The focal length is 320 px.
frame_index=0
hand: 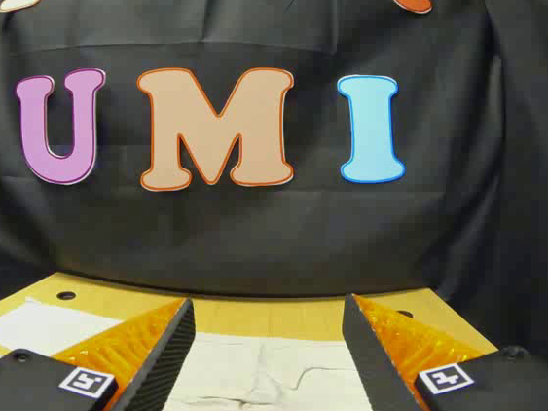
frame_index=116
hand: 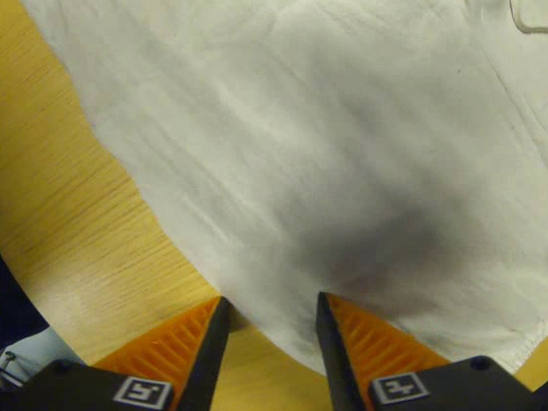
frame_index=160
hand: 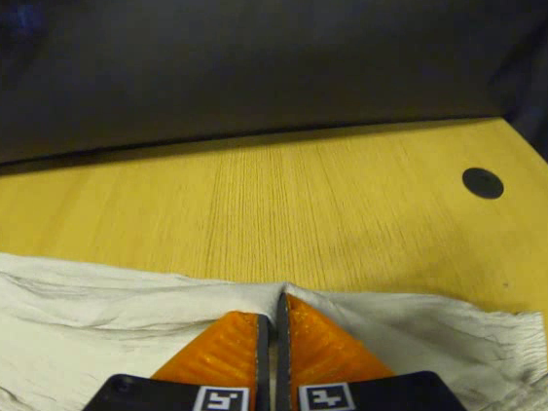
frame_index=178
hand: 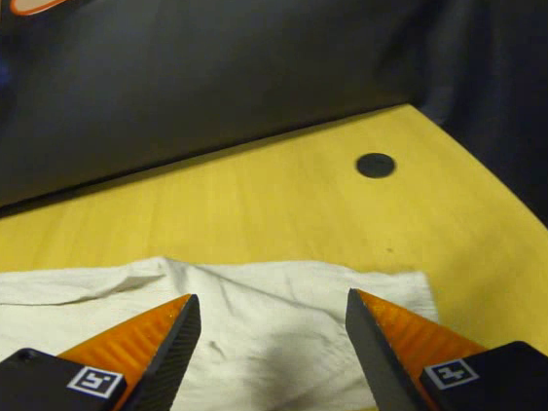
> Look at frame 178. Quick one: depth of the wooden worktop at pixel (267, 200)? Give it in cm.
39.2
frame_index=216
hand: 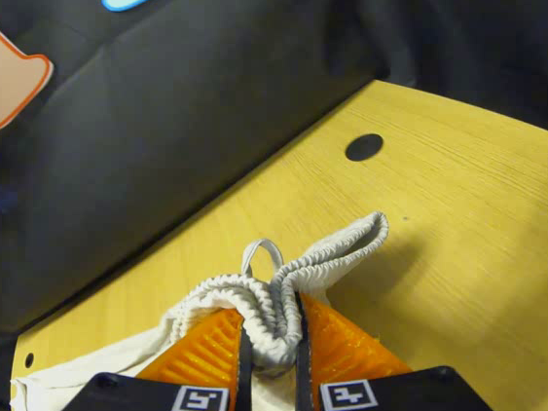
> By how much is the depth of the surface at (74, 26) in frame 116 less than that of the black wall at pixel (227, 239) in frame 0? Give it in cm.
57.7
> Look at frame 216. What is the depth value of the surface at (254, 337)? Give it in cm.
10.4
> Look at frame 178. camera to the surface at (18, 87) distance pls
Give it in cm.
28.8
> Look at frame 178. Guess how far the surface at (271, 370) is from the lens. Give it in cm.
20.6
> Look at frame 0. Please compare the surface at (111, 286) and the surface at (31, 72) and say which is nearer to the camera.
surface at (31, 72)
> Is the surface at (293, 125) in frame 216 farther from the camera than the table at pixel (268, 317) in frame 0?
No
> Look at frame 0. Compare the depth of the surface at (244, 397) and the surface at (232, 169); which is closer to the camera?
surface at (244, 397)
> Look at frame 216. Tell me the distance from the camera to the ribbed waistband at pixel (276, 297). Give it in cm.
13.0
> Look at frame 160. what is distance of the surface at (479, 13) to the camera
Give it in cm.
23.0
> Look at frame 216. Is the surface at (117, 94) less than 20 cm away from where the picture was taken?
No
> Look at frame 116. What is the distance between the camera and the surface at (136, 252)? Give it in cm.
14.1
